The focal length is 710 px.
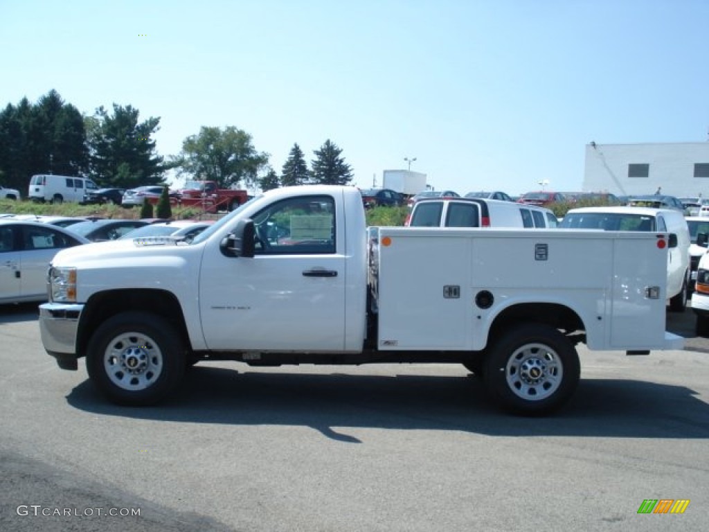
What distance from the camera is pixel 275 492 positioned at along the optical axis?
491cm

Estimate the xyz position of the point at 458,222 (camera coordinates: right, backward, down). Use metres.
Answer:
(2.10, -14.50, -0.88)

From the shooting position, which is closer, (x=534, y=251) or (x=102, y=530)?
(x=102, y=530)

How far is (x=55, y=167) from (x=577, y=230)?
3040 inches

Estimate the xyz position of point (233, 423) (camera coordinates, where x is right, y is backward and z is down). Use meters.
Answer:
(-1.10, -6.52, 1.44)

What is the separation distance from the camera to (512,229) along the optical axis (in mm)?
6812

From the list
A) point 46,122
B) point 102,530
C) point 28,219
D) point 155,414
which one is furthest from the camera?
point 46,122

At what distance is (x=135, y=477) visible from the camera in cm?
510

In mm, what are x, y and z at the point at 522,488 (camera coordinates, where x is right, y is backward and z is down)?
(1199, -5094, 1590)

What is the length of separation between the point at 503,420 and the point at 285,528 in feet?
10.2

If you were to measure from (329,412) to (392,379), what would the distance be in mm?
1724

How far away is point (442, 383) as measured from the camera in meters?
8.45

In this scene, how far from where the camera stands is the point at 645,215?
13.6 meters

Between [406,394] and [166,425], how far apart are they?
269 centimetres

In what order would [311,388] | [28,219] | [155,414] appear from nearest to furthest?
[155,414]
[311,388]
[28,219]

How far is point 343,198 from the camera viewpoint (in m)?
7.04

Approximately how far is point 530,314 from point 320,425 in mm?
2376

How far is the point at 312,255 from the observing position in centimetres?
685

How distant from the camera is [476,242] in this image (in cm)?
678

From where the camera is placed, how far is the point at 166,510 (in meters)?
4.56

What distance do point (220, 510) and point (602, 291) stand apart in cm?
417

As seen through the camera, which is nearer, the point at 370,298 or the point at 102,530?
the point at 102,530
